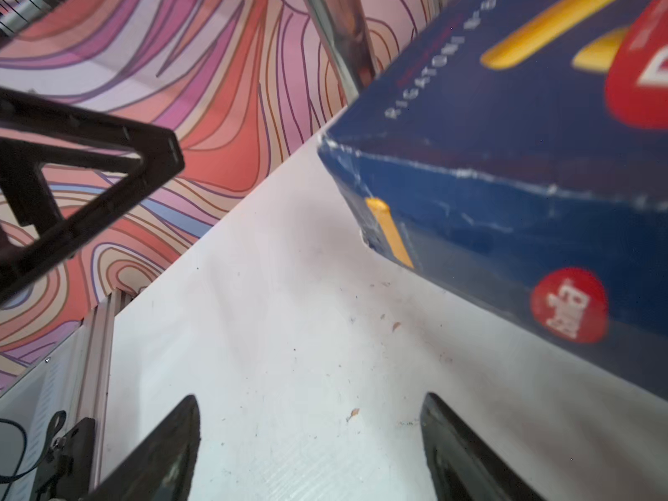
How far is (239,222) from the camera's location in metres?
0.389

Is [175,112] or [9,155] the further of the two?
[175,112]

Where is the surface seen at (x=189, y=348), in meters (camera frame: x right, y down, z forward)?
(-0.158, 0.099, 0.289)

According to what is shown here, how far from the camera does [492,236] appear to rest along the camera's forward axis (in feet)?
0.278

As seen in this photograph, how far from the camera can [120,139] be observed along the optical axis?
0.304ft

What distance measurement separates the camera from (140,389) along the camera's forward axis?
28.6cm

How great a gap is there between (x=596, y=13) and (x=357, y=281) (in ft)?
0.618

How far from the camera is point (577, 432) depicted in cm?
14.6

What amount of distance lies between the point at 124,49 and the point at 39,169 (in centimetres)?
26.9

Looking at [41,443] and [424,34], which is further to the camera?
[41,443]

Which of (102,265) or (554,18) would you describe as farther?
(102,265)

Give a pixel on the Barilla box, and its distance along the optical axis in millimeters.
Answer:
[549, 151], 77 millimeters

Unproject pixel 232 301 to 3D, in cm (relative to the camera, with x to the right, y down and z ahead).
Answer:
(-11.4, 5.3, 30.1)

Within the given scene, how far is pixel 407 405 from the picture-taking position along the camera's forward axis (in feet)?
0.590

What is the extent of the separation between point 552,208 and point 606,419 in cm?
13.5

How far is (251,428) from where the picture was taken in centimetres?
21.1

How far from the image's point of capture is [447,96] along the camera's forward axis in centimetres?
11.3

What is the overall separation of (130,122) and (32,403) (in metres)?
0.500
